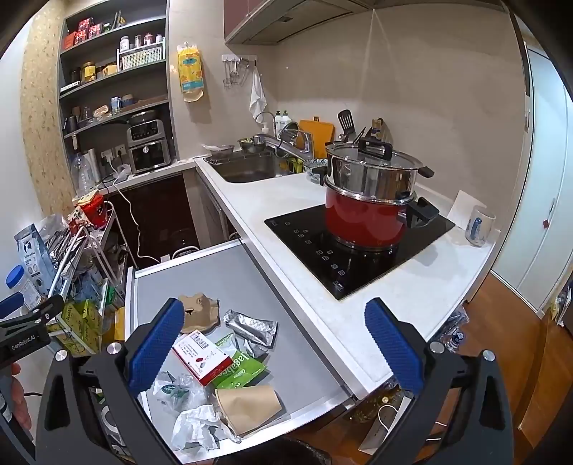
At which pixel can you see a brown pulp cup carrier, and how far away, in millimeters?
(199, 313), 420 millimeters

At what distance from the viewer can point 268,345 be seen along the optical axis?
390mm

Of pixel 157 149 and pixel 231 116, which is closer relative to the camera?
pixel 157 149

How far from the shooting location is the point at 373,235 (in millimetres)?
407

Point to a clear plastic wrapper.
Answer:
(177, 390)

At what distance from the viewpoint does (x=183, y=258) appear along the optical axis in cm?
63.7

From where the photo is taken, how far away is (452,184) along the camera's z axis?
53.5 cm

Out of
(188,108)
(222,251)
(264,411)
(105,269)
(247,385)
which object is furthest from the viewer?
(188,108)

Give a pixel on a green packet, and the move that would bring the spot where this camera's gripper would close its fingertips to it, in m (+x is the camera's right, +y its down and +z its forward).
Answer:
(240, 370), offset (-0.063, 0.191, 0.207)

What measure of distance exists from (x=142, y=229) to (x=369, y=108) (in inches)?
60.84

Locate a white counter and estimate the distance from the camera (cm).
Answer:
[358,304], 32.9 cm

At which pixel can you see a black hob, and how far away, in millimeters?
[358,255], 424 millimeters

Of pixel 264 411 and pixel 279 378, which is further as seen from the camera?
pixel 279 378

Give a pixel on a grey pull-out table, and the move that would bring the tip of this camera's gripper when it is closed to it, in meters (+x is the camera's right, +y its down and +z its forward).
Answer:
[229,275], offset (-0.123, 0.056, 0.443)

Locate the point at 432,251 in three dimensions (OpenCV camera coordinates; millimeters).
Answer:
(367, 25, 423)

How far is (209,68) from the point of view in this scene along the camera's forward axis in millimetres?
1018

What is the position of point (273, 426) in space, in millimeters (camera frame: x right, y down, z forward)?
(-4, 297, 261)

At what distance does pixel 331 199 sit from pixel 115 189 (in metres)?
1.291

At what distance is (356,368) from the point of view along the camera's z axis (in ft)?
0.784

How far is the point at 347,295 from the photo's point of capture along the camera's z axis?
34.6 cm

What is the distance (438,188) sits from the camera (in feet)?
1.934

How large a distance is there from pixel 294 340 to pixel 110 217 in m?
1.242

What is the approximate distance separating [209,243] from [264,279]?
4.042ft
